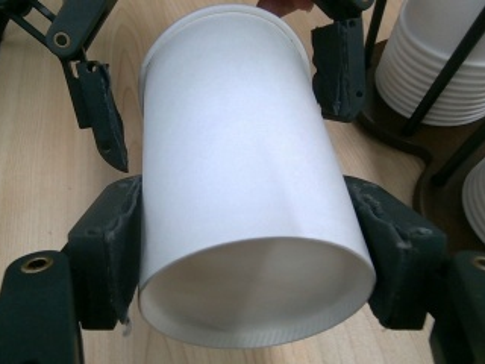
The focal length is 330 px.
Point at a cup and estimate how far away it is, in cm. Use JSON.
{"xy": [241, 188], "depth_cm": 6.9}
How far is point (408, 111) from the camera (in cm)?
20.8
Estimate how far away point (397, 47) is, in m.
0.195
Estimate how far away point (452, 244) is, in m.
0.172
